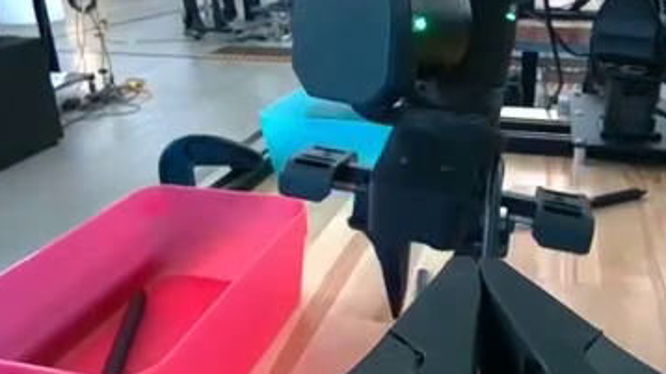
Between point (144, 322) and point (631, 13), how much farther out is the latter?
Roughly 5.6 inches
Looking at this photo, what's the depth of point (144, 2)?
Roughly 223.0 inches
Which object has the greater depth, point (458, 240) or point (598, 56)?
Point (598, 56)
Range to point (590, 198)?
Roughly 20.3 inches
